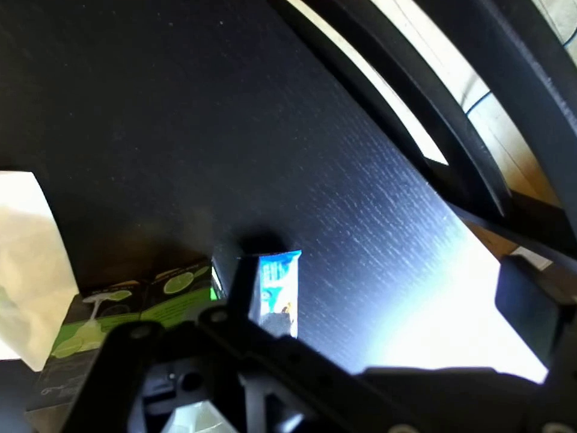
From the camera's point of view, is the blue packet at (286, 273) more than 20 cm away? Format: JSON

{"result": true}

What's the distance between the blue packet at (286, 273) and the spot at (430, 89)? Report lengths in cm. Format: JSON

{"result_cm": 18.2}

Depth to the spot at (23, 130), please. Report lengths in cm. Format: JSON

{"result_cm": 28.9}

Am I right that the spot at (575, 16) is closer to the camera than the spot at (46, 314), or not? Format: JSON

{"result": false}

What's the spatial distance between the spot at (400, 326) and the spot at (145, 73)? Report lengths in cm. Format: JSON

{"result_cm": 31.1}

